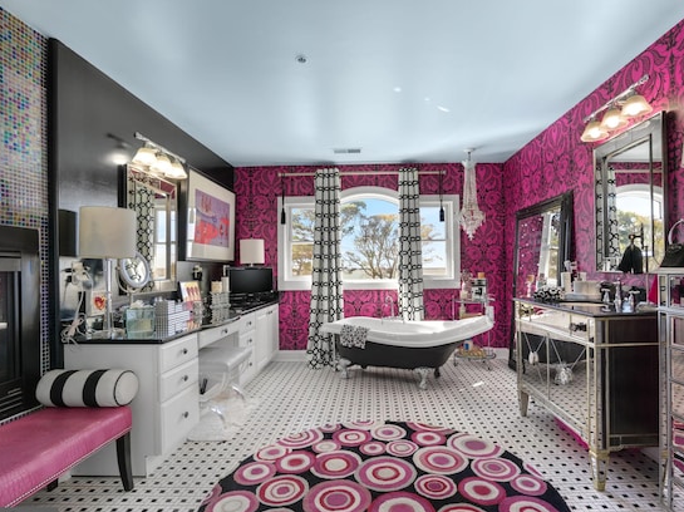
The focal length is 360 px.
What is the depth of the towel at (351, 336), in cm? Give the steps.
Opposite edges: (338, 336), (367, 336)
Real size ~ 32.2 cm
Apparent size = 367 - 338 = 29 px
Distance = focal length * real size / apparent size = 360 * 32.2 / 29 = 399.7 cm
